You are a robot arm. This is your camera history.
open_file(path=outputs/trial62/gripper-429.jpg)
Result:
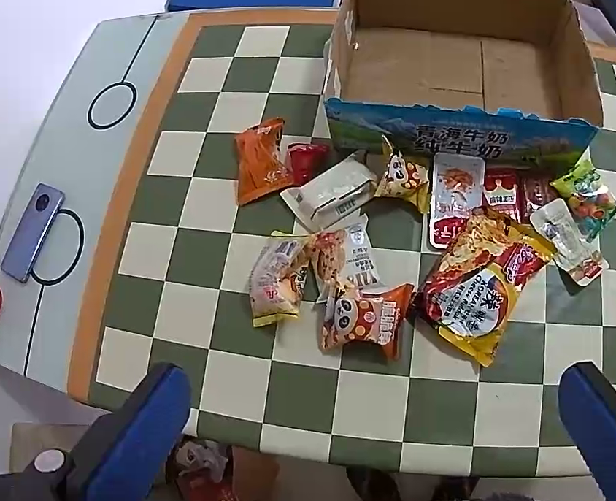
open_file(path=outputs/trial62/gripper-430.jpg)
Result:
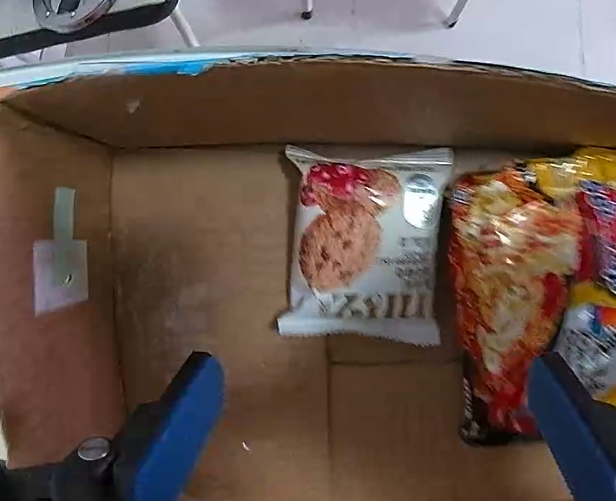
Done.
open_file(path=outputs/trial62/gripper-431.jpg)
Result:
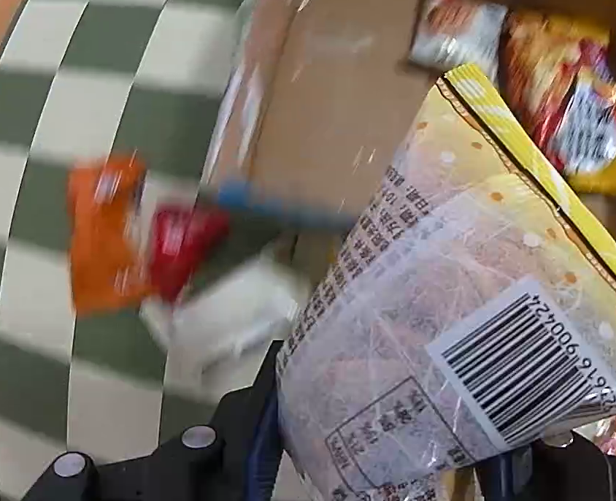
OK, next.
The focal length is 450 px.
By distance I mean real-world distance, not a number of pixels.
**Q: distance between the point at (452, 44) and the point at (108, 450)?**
About 43.8 cm.

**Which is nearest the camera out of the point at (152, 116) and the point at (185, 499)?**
The point at (185, 499) is closer to the camera.

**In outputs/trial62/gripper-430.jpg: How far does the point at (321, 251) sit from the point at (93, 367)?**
~13.8 cm

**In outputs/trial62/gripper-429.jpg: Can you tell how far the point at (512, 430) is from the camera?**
Roughly 46.1 cm.

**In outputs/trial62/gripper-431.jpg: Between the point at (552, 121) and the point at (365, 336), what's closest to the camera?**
The point at (365, 336) is closer.

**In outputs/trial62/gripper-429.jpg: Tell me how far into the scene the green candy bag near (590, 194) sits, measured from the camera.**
Roughly 51.6 cm from the viewpoint.

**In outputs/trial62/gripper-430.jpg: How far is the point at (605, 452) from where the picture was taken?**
Depth: 6.7 cm.

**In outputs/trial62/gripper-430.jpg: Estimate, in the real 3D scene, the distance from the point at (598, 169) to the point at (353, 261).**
Estimated: 14.0 cm.

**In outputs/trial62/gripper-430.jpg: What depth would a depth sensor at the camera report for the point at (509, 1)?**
I'd estimate 96.2 cm.

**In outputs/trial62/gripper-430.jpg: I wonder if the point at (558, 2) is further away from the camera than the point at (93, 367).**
Yes.

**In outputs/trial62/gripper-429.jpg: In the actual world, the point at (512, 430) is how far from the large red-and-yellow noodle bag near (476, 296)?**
It comes to 17.1 cm.

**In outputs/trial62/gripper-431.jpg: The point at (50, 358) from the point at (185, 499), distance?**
They're about 31.8 cm apart.

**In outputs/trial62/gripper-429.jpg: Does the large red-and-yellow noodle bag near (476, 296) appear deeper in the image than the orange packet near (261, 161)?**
No.

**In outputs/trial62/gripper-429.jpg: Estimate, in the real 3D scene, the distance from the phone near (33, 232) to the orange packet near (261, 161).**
Just about 40.8 cm.

